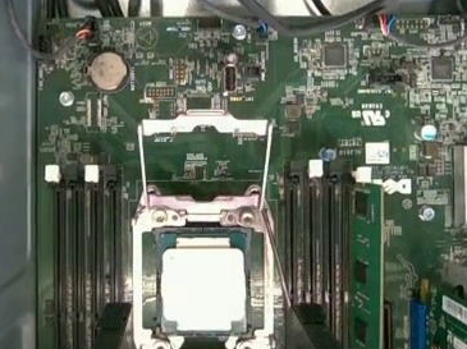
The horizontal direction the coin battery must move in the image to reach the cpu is right.
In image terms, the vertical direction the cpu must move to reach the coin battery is up.
